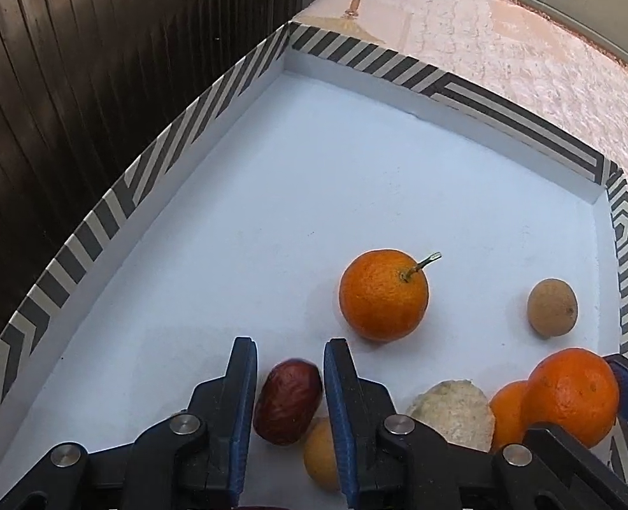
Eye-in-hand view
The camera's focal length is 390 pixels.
What's the distance from my viewpoint to the surface at x=529, y=245, in mm? A rough figure will do. Number only.
Answer:
182
What's the distance from my viewpoint to the surface at x=482, y=160, in mm? A rough figure will do. Number only.
Answer:
209
What's the distance from my viewpoint to the surface at x=71, y=371, in mm? A rough figure will do. Number only.
Answer:
121
What's the distance from my viewpoint to the surface at x=539, y=318, in mm? A rough figure will do. Number only.
Answer:
145
What's the distance from my viewpoint to the surface at x=302, y=191, in mm? A rough figure will do. Number only.
Answer:
179
